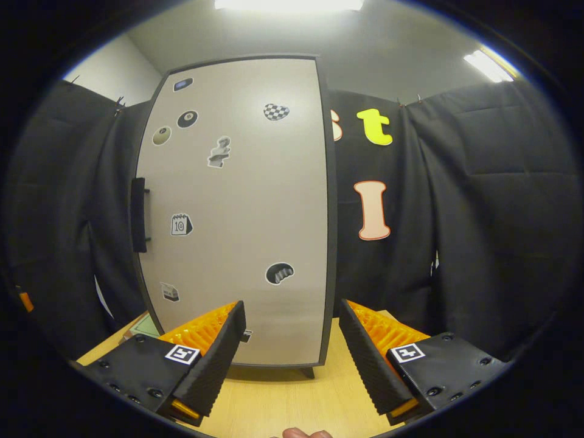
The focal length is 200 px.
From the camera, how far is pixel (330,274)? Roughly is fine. 0.33 m.
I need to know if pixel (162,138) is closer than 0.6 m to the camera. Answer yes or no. Yes.
